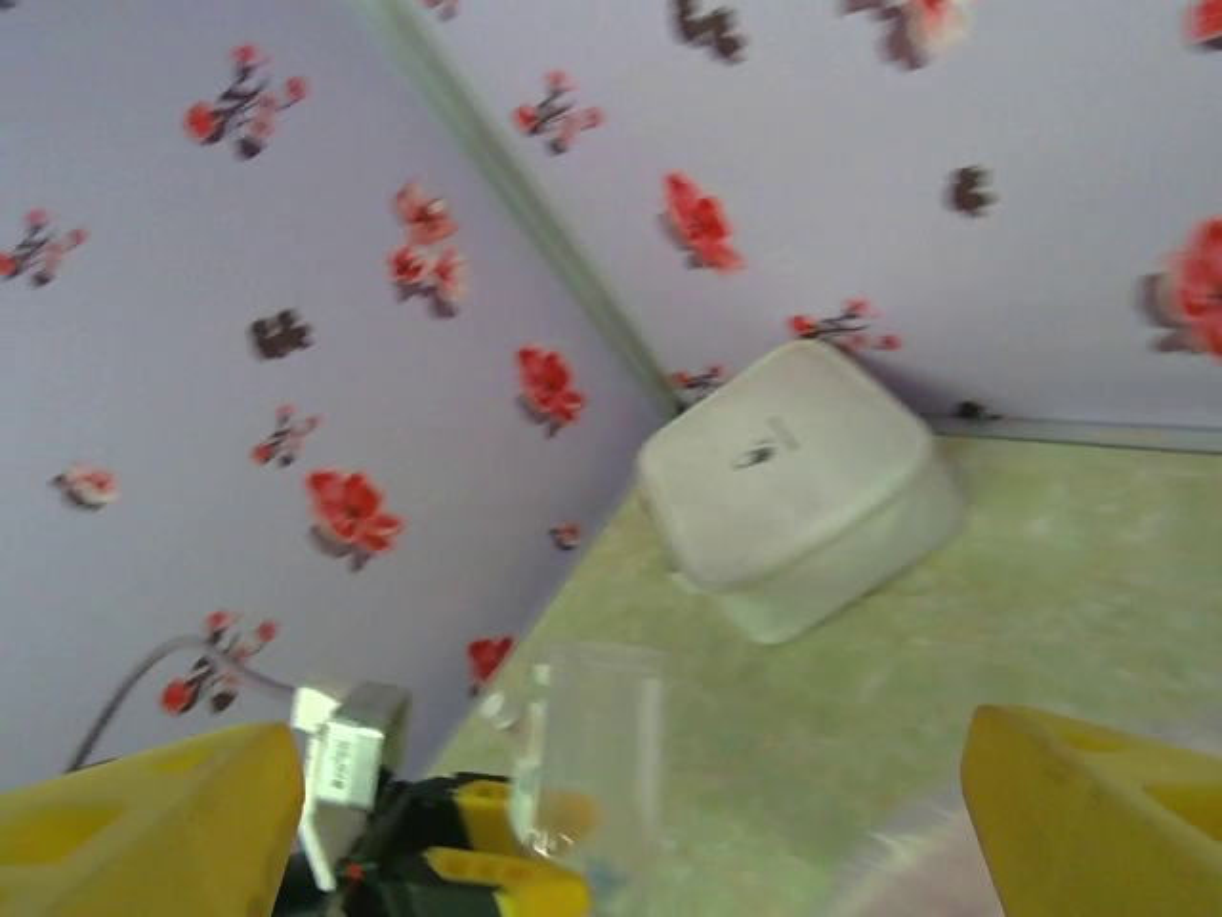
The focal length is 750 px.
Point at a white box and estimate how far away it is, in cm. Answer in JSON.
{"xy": [799, 486], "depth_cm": 61.7}
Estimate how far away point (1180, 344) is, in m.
0.527
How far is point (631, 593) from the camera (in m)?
0.783
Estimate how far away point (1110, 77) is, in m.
0.431
